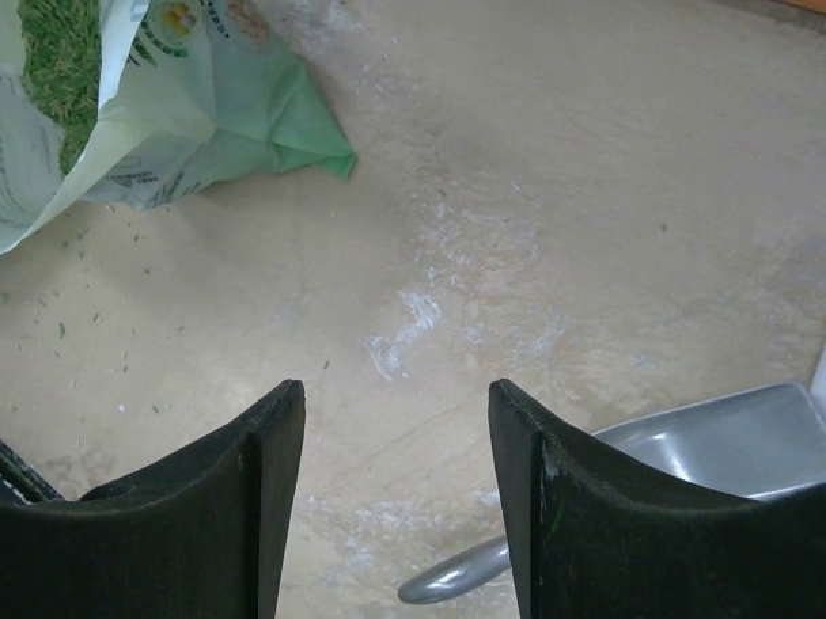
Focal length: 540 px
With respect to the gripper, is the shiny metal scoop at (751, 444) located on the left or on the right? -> Right.
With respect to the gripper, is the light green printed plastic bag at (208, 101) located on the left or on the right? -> Left.
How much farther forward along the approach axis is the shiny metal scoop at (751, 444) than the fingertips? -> 4.8 centimetres.
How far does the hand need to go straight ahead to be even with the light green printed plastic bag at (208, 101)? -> 19.7 centimetres.
